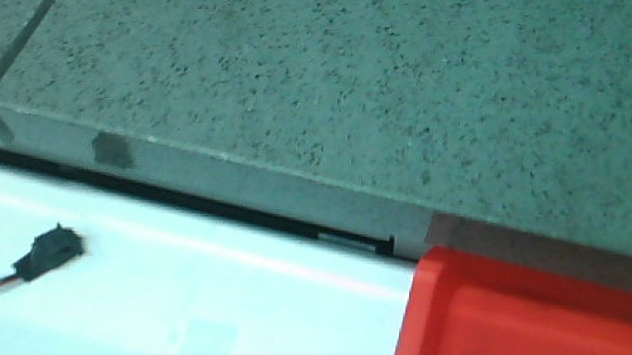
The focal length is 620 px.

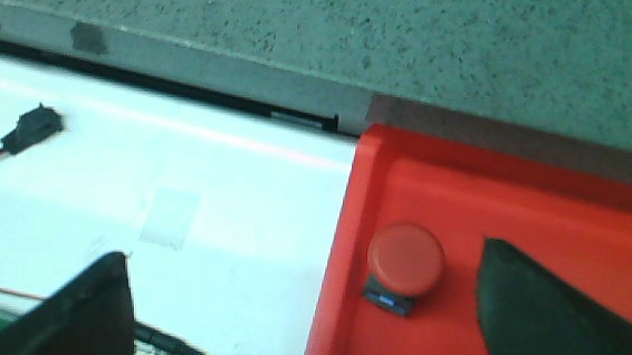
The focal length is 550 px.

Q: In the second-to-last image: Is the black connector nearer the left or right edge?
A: left
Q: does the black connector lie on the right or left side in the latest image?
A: left
